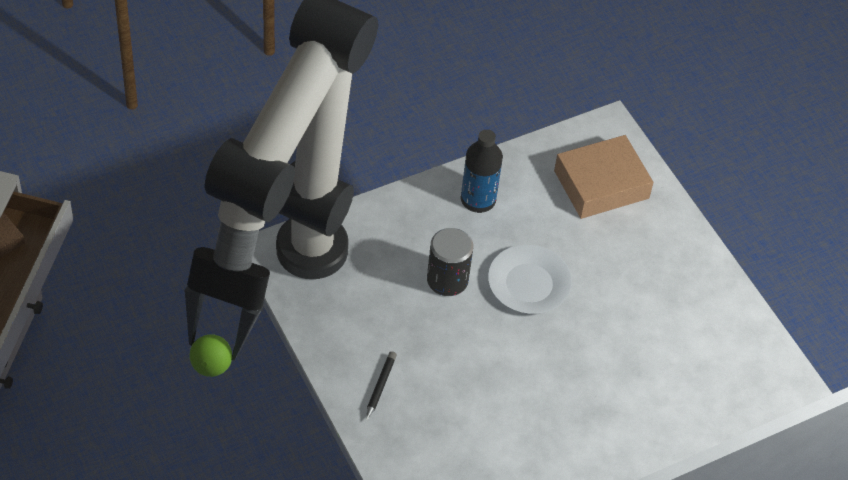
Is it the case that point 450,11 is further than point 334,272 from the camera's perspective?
Yes

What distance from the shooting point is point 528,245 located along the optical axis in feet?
10.587

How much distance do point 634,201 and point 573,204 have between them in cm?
11.3

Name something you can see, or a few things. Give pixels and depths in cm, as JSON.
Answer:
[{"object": "bottle", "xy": [481, 173], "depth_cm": 319.2}, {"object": "marker", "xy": [381, 383], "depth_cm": 304.4}]

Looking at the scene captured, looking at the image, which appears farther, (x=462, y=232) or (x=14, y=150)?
(x=14, y=150)

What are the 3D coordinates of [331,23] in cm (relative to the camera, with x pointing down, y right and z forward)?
(-33.2, -14.2, 277.6)

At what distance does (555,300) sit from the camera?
3166 millimetres

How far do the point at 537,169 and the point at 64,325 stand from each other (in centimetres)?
128.4

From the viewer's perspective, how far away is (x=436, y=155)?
4.418 meters

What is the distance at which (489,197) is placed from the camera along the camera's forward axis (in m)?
3.254

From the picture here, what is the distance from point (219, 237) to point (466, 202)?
0.594 meters

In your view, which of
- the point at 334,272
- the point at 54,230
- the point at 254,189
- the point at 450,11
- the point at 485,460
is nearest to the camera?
the point at 254,189

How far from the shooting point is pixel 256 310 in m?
2.892

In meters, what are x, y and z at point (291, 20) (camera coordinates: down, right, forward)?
(-0.563, -0.340, 4.650)

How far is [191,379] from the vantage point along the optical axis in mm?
4004

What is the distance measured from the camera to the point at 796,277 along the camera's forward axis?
14.001 ft

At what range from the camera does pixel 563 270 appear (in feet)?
10.508

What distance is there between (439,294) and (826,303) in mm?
1399
